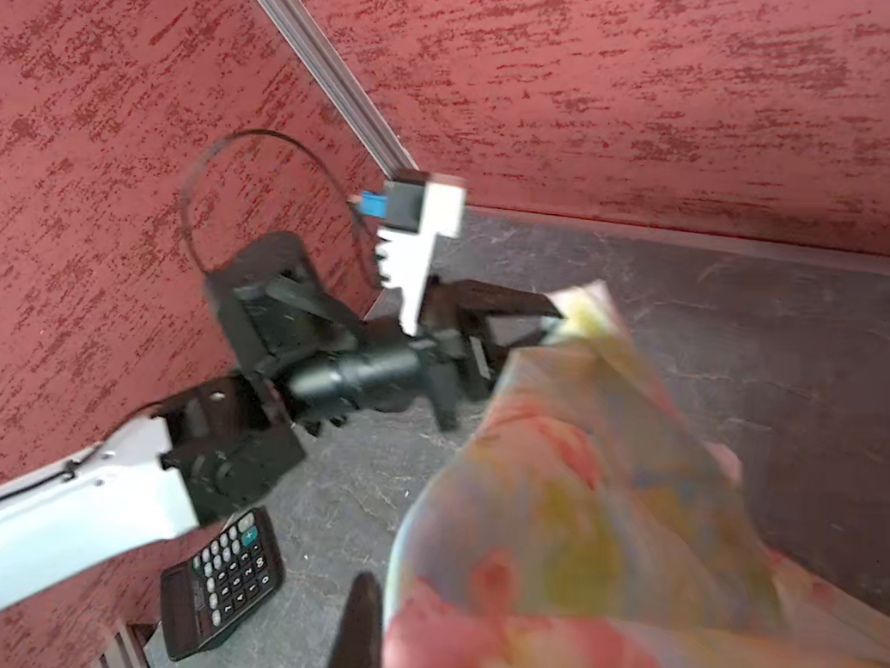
Give me a length estimate for the black calculator located at column 222, row 580. In inches, please. Leave out the unit. -> 6.4
How far into the scene is the black calculator located at column 222, row 580, counting from the camera? In inches, please. Leave out the unit. -> 27.7
